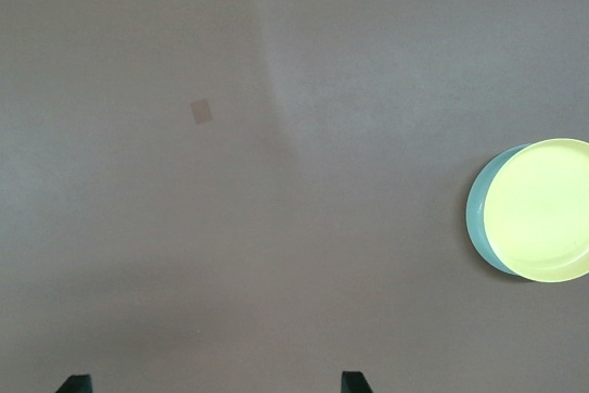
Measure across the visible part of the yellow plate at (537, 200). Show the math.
Real span ≈ 17.8 cm
Edge pixels: (536, 143), (536, 280)
Apparent span = 280 - 143 = 137 px
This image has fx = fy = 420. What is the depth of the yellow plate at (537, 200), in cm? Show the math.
Depth = focal length × real span / apparent span = 420 × 17.8 / 137 = 54.6 cm
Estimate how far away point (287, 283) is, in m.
0.59
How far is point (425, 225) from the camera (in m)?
0.57
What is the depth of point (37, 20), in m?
0.55
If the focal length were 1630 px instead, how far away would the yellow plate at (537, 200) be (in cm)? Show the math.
Depth = focal length × real span / apparent span = 1630 × 17.8 / 137 = 211.8 cm
